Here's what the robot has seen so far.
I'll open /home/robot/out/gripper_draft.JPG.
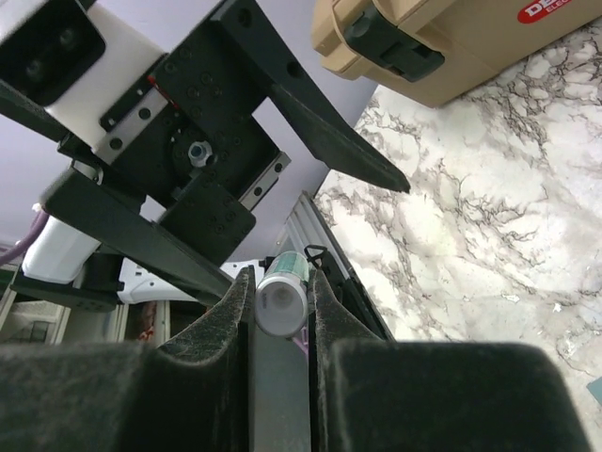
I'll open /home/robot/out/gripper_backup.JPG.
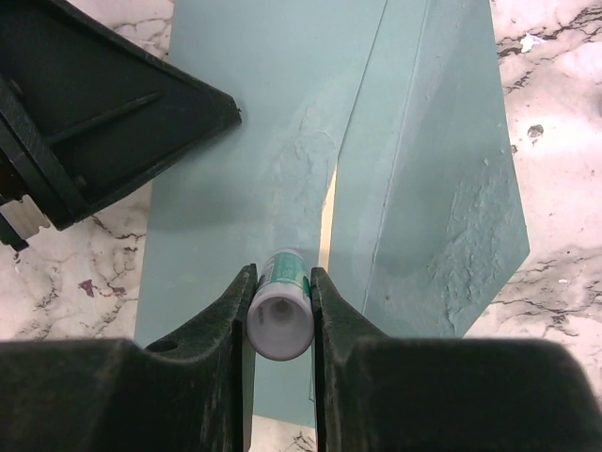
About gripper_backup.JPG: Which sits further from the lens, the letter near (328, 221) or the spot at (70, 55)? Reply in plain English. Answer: That would be the letter near (328, 221).
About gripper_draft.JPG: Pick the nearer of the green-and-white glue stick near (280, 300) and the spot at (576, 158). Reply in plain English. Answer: The green-and-white glue stick near (280, 300) is closest.
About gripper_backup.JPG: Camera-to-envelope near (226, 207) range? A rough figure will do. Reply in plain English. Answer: About 174 mm.
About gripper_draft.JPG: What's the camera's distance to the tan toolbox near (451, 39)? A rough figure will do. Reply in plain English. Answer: Maybe 392 mm.
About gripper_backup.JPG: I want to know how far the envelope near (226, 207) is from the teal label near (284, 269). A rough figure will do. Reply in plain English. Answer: That's roughly 55 mm.
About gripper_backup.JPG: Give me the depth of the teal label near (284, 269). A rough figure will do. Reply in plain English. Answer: It's 134 mm away.
